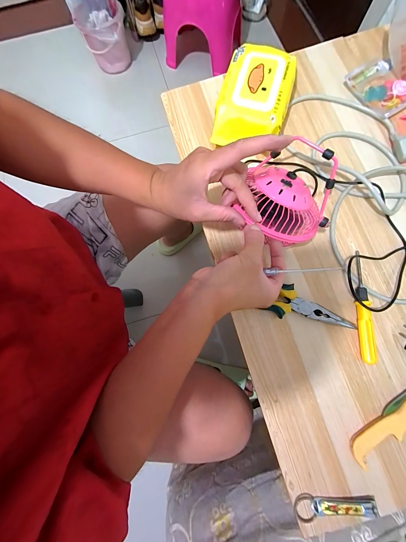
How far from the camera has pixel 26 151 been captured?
0.241 metres

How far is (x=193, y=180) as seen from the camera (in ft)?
0.722

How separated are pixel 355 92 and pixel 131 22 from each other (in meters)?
1.323

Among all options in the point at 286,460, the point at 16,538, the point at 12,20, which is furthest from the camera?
the point at 12,20

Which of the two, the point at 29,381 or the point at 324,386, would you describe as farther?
the point at 324,386

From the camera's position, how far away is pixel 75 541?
16.4cm

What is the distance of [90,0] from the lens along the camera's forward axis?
100.7 cm

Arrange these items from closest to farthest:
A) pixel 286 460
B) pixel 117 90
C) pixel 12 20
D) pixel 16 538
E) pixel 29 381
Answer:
pixel 16 538 → pixel 29 381 → pixel 286 460 → pixel 117 90 → pixel 12 20

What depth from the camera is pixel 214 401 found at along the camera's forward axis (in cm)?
30.3

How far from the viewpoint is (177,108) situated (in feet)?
1.430

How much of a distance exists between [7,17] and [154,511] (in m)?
2.734

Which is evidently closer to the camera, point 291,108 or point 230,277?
point 230,277

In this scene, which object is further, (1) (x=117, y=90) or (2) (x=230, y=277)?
(1) (x=117, y=90)

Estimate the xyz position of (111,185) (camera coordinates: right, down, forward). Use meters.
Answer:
(-0.106, -0.099, 0.261)

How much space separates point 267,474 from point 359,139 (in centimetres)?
59.7

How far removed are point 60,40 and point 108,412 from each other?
1.820 metres

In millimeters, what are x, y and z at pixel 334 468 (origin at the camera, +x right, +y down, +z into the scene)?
(171, 256, 291)

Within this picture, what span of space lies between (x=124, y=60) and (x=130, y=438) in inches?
59.68

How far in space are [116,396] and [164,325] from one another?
0.078 meters

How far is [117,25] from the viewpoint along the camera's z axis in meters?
0.966

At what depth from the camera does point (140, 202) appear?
0.266 metres

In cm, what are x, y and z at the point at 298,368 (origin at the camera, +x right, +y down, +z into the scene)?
(13.4, 13.5, 31.3)

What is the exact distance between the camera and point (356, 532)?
0.323 metres
